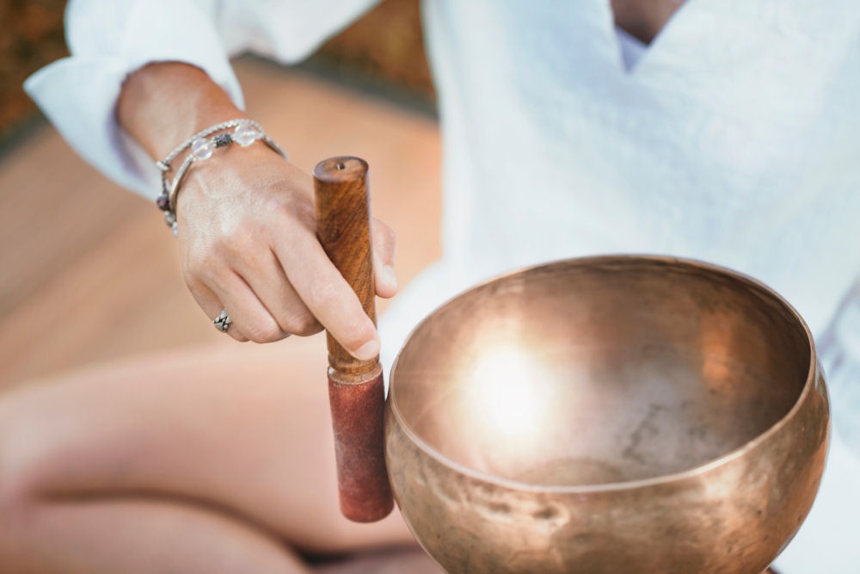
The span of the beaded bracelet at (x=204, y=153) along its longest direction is 6.7 cm.
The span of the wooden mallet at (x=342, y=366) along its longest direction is 17.1 cm.
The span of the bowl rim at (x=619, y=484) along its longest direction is 18.3 cm.
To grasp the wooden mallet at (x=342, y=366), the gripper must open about 2.4 cm.
